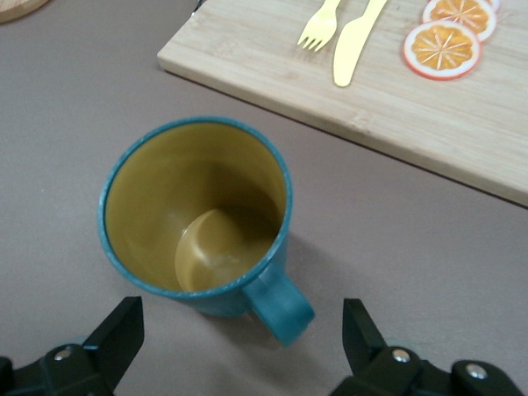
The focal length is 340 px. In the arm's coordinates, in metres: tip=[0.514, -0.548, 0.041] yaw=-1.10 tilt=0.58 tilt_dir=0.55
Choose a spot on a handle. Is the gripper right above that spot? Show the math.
Handle: pixel (279, 304)
Where the gripper would land: (242, 317)
Offset right in the picture ≈ 0.019 m
Offset up in the picture ≈ -0.001 m
Picture right, in the arm's axes = (cos(yaw), sin(yaw)) = (cos(-1.10), sin(-1.10)) = (0.454, -0.891)
Picture up, in the arm's axes = (-sin(yaw), cos(yaw)) = (0.891, 0.454)
Move = offset right × picture right + offset up × picture up = 0.019 × (0.454, -0.891) + (-0.001) × (0.891, 0.454) = (0.008, -0.017) m
Goal = tip + move = (0.514, -0.548) + (0.008, -0.017) = (0.522, -0.565) m
Distance to move = √(0.008² + (-0.017)²) = 0.019 m
Lined up (within 0.02 m)? 0.019 < 0.02, so yes
